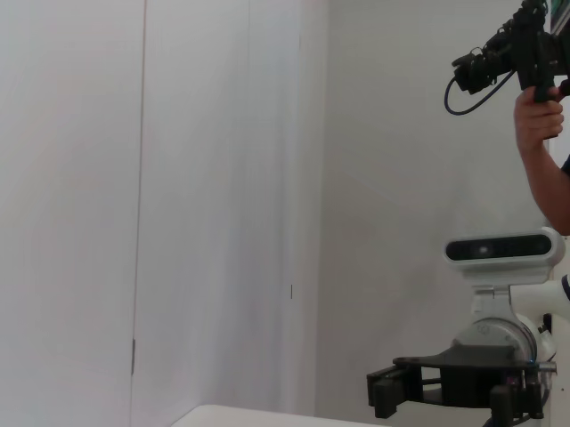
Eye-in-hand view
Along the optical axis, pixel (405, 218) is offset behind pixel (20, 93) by 1208 mm.
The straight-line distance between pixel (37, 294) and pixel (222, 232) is 446 mm.
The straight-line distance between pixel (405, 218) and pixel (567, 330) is 532 mm.
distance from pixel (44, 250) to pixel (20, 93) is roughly 146 mm
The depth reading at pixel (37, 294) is 515 mm.
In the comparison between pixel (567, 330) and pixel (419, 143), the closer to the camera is pixel (567, 330).
